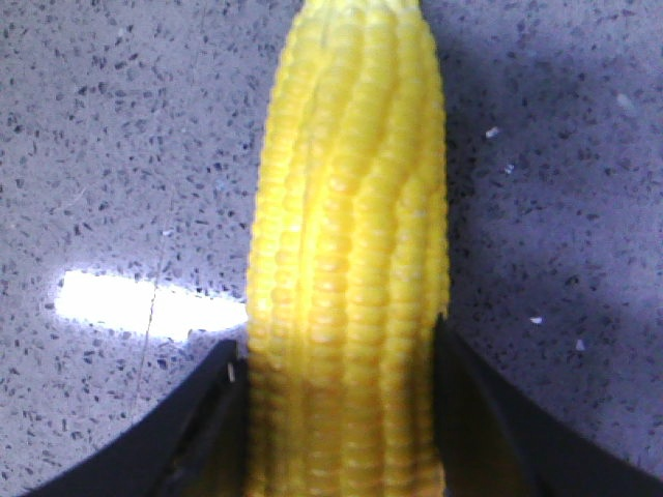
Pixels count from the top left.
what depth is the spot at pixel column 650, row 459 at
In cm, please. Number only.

14.9

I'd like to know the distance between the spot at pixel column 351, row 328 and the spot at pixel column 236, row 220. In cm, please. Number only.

6.7

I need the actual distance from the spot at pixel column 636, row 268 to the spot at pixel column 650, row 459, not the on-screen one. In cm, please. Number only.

5.6

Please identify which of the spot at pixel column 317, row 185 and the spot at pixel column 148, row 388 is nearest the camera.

spot at pixel column 317, row 185

